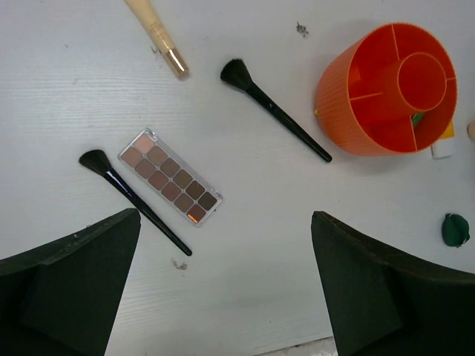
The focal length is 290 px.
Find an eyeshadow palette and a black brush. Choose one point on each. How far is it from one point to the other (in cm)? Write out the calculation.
Eyeshadow palette: at (147, 156), depth ≈ 35.1 cm
Black brush: at (234, 73), depth ≈ 36.2 cm
Gap in the image plane ≈ 14.9 cm
Depth gap = 36.2 - 35.1 = 1.1 cm
Total distance = √(gap in the image plane² + depth gap²) = √(14.9² + 1.1²) = 14.9 cm
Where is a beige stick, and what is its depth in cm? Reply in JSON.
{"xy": [145, 14], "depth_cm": 34.2}
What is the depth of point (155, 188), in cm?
35.4
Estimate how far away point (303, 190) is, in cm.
40.0
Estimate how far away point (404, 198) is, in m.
0.435
